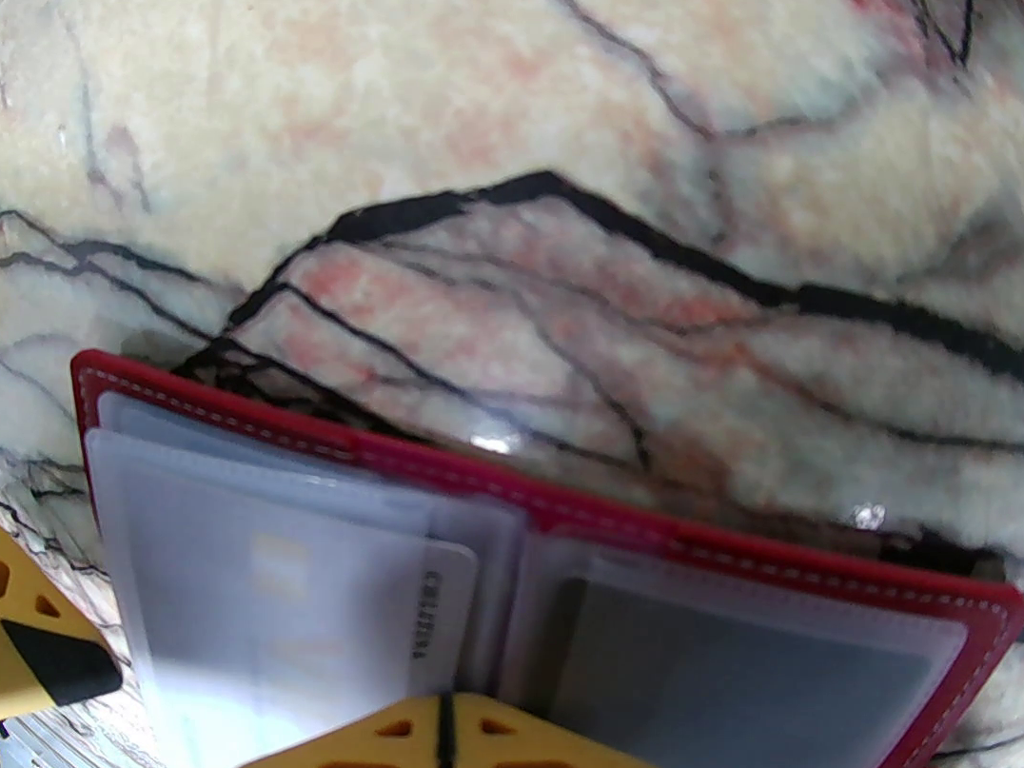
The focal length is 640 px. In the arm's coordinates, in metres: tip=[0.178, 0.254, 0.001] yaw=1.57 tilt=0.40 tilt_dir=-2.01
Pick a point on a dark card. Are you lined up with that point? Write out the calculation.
Dark card: at (739, 679)
Spot straight below the gripper: (471, 660)
Error right in the picture ≈ 0.040 m
Error up in the picture ≈ 0.012 m (measured parallel to the ground, though from here the point appears below the landing spot)
Picture right, in the arm's axes = (cos(yaw), sin(yaw)) = (cos(1.57), sin(1.57)) = (0.001, 1.000)
Picture up, in the arm's axes = (-sin(yaw), cos(yaw)) = (-1.000, 0.001)
Move = error right × picture right + error up × picture up = 0.040 × (0.001, 1.000) + 0.012 × (-1.000, 0.001) = (-0.012, 0.040) m
Goal = tip + move = (0.178, 0.254) + (-0.012, 0.040) = (0.166, 0.294) m
Distance to move = √((-0.012)² + 0.040²) = 0.042 m
Lined up (within 0.02 m)? 0.042 ≥ 0.02, so no
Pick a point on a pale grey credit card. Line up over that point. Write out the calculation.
Pale grey credit card: at (321, 612)
Spot straight below the gripper: (471, 660)
Error right in the picture ≈ -0.020 m
Error up in the picture ≈ 0.011 m
Picture right, in the arm's axes = (cos(yaw), sin(yaw)) = (cos(1.57), sin(1.57)) = (0.001, 1.000)
Picture up, in the arm's axes = (-sin(yaw), cos(yaw)) = (-1.000, 0.001)
Move = error right × picture right + error up × picture up = -0.020 × (0.001, 1.000) + 0.011 × (-1.000, 0.001) = (-0.011, -0.020) m
Goal = tip + move = (0.178, 0.254) + (-0.011, -0.020) = (0.167, 0.234) m
Distance to move = √((-0.011)² + (-0.020)²) = 0.023 m
Lined up before moving (within 0.02 m)? 0.023 ≥ 0.02, so no
